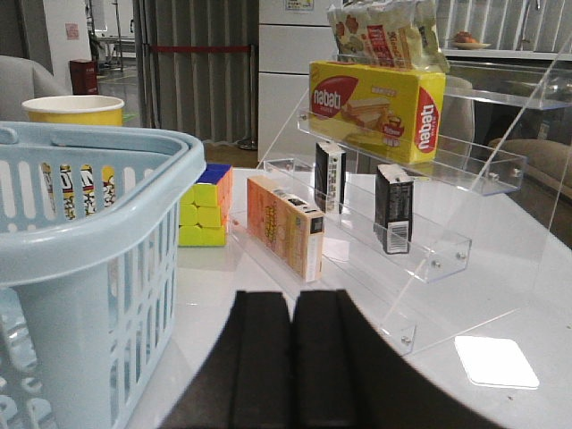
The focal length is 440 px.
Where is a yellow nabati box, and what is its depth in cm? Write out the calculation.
Location: (378, 109)
Edges: (369, 150), (378, 67)
Span in pixels = sqrt((378 - 369)**2 + (150 - 67)**2) = 83 px
Actual span ~ 9.0 cm
Depth = focal length * actual span / span in pixels = 440 * 9.0 / 83 = 47.7 cm
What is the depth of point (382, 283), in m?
0.52
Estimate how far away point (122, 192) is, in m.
0.39
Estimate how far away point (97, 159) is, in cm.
38.6
